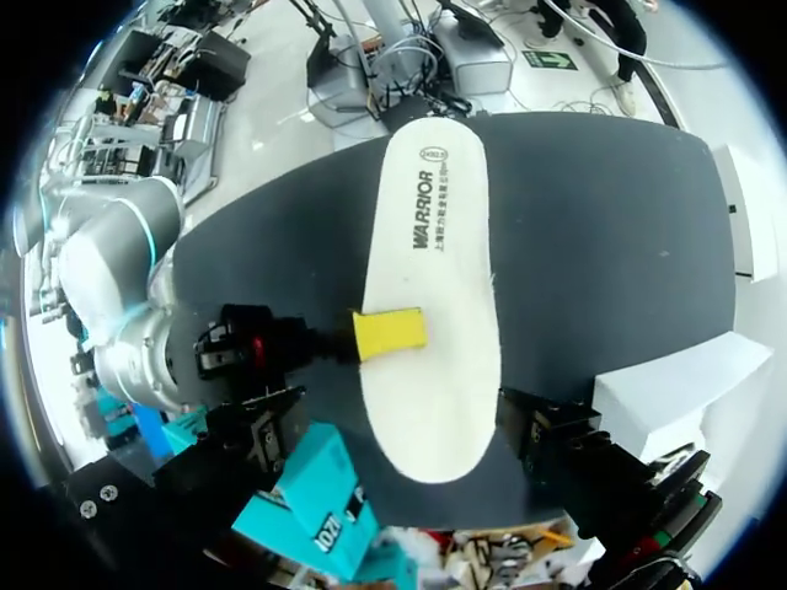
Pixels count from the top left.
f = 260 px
Does the insole at (431, 396) surpass 10 centimetres in width? (yes/no)
no
What is the depth value of the insole at (431, 396) (centimetres)? A rough figure will do. Don't use digits.
fifteen centimetres
